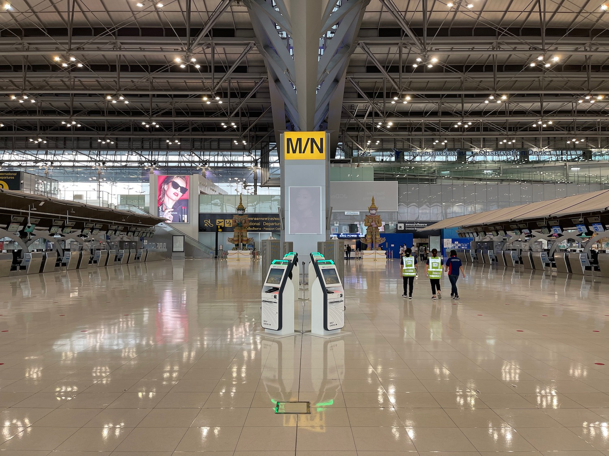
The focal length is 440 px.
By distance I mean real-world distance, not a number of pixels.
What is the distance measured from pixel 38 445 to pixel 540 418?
4.10m

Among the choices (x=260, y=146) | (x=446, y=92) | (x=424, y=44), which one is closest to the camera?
(x=424, y=44)

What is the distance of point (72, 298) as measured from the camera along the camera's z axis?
12.0 meters

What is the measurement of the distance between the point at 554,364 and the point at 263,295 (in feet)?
13.8

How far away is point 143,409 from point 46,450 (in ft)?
2.89

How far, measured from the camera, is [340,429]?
141 inches

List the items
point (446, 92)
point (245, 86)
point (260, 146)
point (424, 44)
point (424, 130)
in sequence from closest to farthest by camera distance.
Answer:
point (424, 44) → point (446, 92) → point (245, 86) → point (424, 130) → point (260, 146)

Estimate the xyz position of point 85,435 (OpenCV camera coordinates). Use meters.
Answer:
(-1.75, 1.66, 3.48)

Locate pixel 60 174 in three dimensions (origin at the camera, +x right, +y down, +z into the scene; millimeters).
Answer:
(-26543, -5879, 47469)

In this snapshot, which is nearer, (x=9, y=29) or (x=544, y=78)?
(x=9, y=29)

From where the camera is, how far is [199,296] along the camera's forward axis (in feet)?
41.0

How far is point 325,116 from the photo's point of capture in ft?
81.8

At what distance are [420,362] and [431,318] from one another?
3425 millimetres

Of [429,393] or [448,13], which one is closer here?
[429,393]

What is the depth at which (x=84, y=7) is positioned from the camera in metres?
16.6

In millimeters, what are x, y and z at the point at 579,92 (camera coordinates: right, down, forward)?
(13869, -6837, 21984)

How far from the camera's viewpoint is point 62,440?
11.1 feet

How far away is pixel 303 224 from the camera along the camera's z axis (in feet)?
42.0

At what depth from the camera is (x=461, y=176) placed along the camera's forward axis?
4512 cm

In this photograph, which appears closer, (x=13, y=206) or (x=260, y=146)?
(x=13, y=206)

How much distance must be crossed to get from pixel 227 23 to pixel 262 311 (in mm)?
14947

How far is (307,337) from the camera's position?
22.9ft

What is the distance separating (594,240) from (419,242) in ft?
80.0
